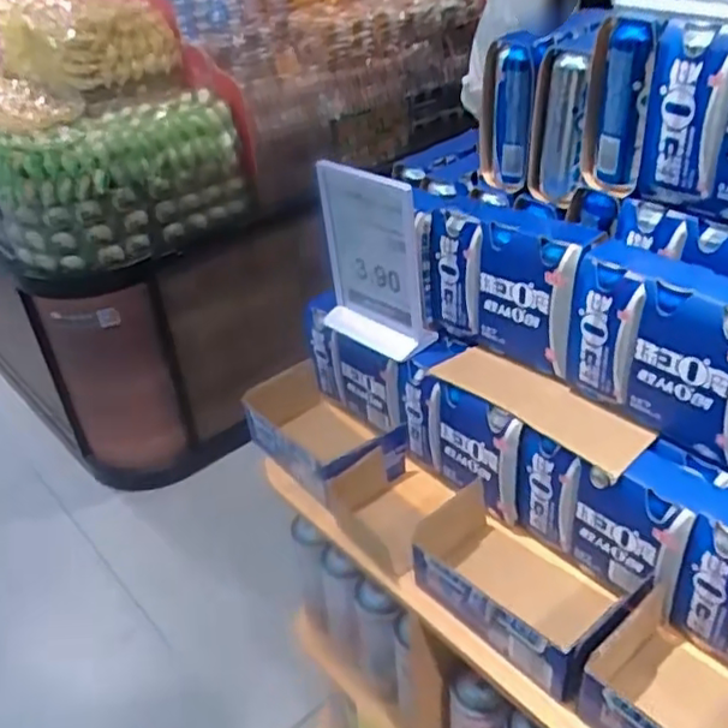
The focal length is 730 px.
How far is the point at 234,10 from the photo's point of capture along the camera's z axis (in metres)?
2.059

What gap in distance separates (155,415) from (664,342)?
153.0 centimetres

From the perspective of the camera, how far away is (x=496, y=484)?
86.3 centimetres

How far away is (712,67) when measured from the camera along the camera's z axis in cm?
62.3

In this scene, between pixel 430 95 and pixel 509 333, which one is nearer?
pixel 509 333

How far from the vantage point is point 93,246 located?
1.775m

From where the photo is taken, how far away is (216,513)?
183.8 centimetres

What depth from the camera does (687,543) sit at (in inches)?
26.92

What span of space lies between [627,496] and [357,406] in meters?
0.420

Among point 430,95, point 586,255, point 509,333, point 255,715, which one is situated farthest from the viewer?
point 430,95

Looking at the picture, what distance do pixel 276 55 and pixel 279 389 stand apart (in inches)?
58.22

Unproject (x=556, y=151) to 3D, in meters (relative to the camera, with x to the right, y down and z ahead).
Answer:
(0.212, -0.233, 0.808)

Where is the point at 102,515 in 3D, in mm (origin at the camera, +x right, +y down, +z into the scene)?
(-718, 417, 2017)

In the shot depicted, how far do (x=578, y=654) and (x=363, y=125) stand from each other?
161.6cm

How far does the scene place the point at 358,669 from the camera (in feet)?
3.603

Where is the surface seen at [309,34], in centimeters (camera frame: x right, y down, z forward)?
(-14.4, -86.7, 193.1)

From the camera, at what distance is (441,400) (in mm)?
883

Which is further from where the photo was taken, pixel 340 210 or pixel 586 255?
pixel 340 210

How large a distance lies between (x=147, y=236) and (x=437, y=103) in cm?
93.4

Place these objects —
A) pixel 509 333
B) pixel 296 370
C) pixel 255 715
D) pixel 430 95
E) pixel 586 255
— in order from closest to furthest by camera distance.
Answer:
pixel 586 255
pixel 509 333
pixel 296 370
pixel 255 715
pixel 430 95

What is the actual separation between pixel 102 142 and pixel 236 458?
2.731 feet

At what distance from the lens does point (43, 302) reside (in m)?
1.808

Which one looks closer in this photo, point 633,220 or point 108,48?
point 633,220
